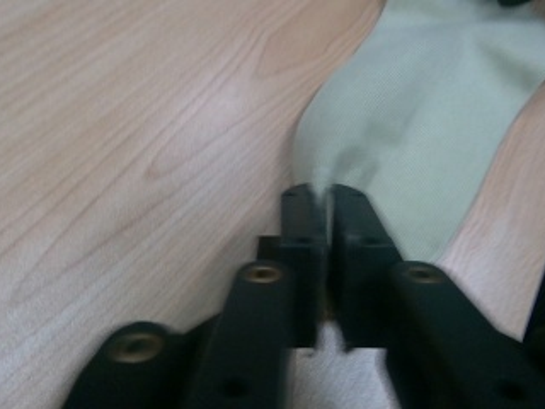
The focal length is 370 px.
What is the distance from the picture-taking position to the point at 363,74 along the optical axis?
0.467 ft

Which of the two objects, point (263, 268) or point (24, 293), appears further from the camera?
point (24, 293)

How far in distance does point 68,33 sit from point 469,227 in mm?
166

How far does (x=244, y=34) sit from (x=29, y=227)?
0.11 meters

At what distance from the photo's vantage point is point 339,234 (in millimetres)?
82

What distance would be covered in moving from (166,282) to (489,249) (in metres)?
0.11

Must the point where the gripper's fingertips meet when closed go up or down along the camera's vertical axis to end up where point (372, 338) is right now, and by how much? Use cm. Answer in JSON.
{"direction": "down", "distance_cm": 2.1}

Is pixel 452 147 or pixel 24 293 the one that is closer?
pixel 24 293

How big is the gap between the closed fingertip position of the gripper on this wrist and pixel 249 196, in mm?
25

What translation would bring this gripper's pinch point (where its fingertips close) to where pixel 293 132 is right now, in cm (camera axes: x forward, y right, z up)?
(2.3, -0.6, 3.4)

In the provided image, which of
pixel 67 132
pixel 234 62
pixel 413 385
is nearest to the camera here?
pixel 413 385

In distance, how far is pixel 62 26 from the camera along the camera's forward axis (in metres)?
0.14

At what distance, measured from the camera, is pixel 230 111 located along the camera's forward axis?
0.14 m

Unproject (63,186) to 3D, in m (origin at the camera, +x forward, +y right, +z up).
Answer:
(0.116, -0.064, 0.006)

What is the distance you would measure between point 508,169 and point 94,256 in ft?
0.50

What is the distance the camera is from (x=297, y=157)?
0.390 feet

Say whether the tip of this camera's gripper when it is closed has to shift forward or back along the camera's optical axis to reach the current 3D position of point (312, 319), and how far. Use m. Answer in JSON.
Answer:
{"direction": "back", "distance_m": 0.036}

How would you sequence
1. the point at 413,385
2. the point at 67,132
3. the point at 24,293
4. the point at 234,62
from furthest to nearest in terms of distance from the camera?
the point at 234,62
the point at 67,132
the point at 24,293
the point at 413,385

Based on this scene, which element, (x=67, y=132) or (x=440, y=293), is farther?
(x=67, y=132)

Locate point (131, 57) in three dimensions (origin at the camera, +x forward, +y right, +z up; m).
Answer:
(0.142, -0.053, 0.056)

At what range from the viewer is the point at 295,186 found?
10.7 centimetres

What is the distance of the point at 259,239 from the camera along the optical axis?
0.10m

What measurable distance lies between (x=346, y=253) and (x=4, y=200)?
0.10 meters

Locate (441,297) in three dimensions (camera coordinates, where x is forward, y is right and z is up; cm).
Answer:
(6.3, 2.9, -1.6)

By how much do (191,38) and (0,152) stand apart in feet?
0.26

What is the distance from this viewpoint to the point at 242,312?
0.06m

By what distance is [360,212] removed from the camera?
88 mm
